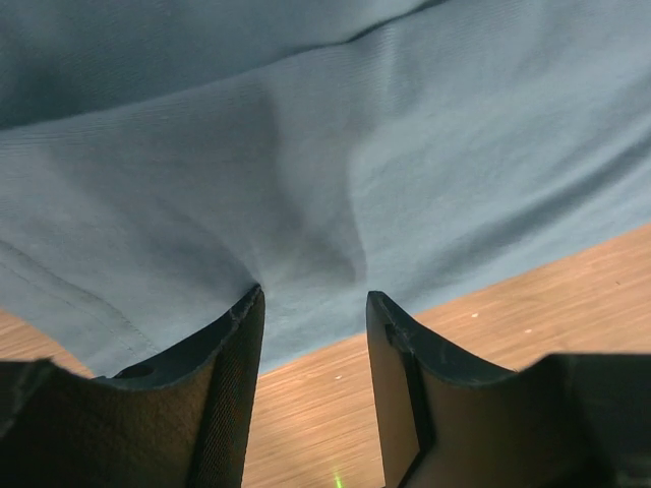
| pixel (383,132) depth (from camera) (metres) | 0.118 |
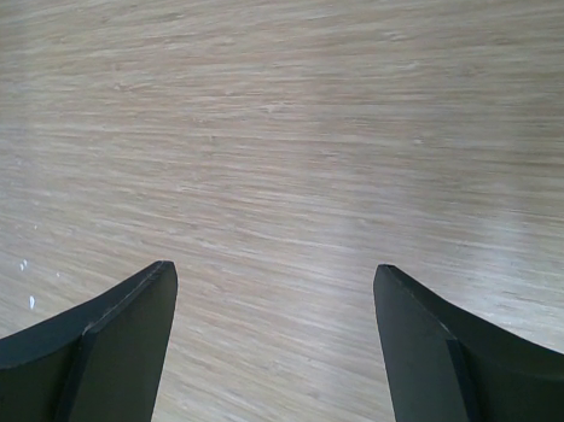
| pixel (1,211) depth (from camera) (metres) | 0.541 |
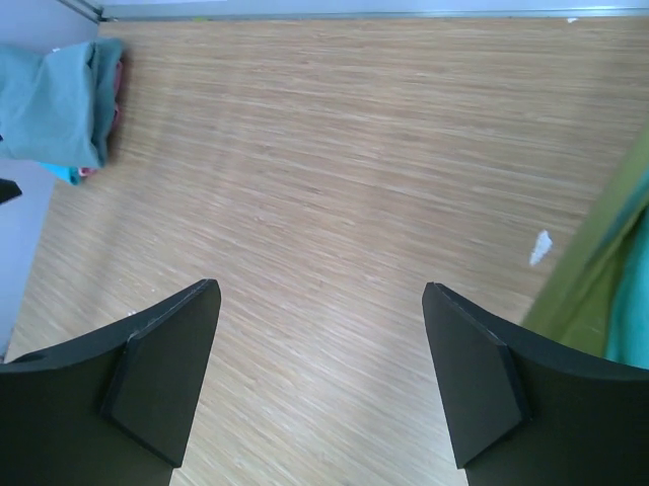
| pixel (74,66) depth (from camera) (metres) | 0.594 |
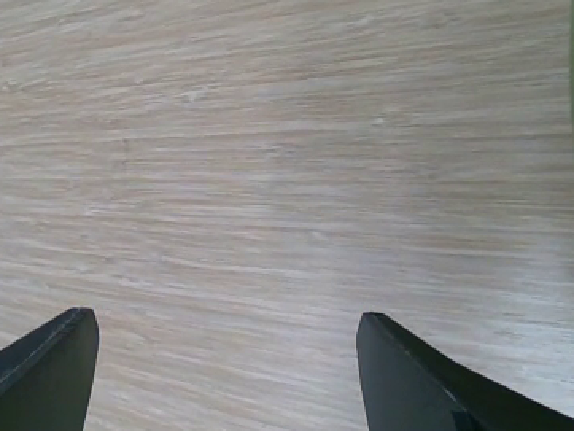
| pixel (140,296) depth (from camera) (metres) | 0.351 |
